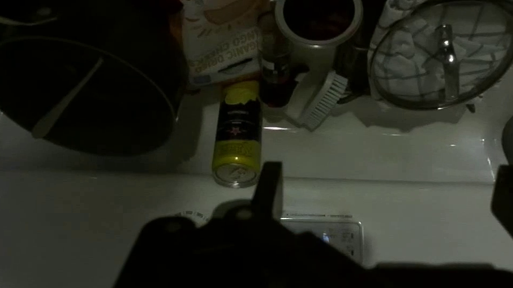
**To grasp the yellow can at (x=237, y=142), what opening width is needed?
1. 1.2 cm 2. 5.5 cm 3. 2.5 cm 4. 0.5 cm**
2

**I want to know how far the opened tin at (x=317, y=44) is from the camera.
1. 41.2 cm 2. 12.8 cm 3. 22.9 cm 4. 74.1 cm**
1

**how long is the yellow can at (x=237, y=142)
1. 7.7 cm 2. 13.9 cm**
2

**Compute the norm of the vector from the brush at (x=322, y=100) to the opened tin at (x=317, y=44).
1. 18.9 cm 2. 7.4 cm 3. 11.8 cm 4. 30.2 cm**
3

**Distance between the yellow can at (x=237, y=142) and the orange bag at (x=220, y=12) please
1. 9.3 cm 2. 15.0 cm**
2

